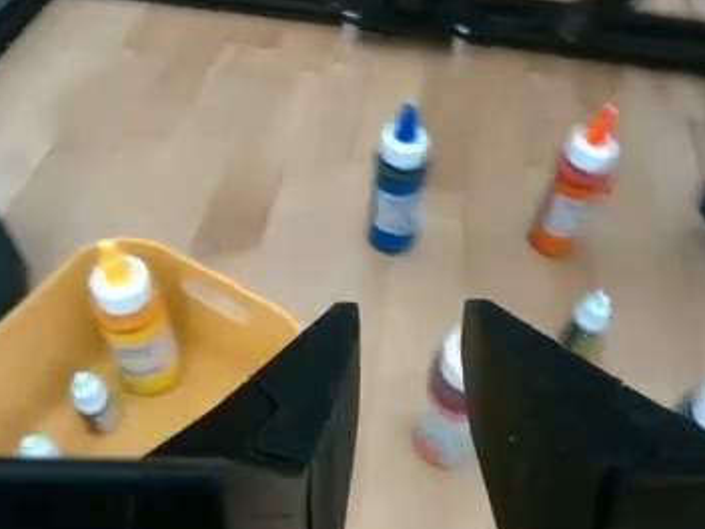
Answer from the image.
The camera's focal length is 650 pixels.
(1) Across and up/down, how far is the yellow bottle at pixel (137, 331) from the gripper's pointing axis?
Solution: Move the gripper 11.2cm left and 10.9cm down.
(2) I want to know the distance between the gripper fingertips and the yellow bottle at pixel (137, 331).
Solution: 24.7cm from the fingertips.
